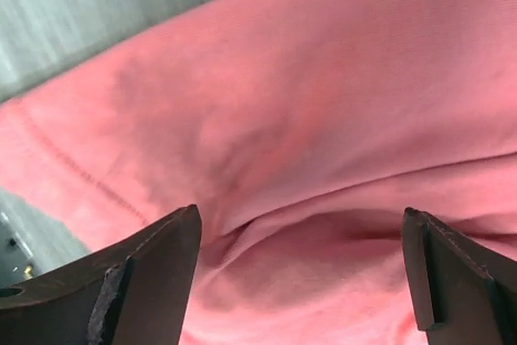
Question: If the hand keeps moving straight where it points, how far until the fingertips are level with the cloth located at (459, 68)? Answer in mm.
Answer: 31 mm

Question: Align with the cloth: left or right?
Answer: Right

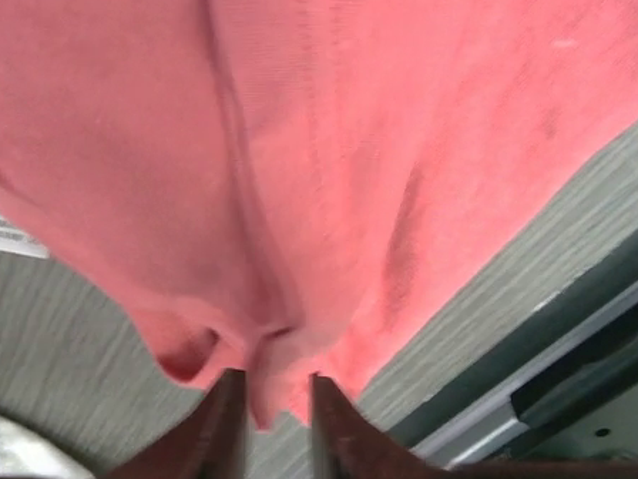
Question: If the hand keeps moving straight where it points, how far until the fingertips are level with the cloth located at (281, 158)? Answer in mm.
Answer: 35 mm

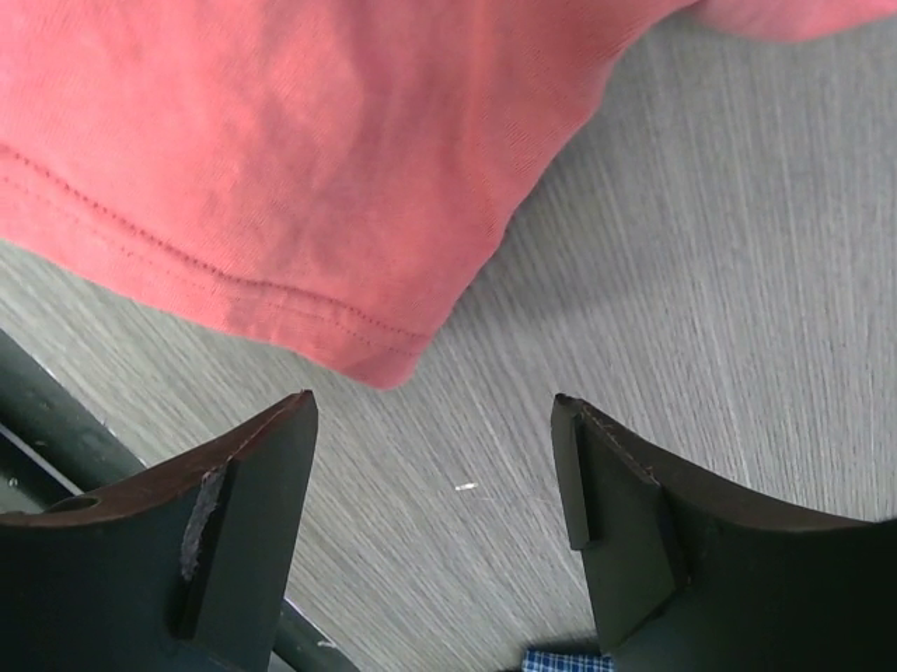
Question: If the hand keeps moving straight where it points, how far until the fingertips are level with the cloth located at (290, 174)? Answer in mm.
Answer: 24 mm

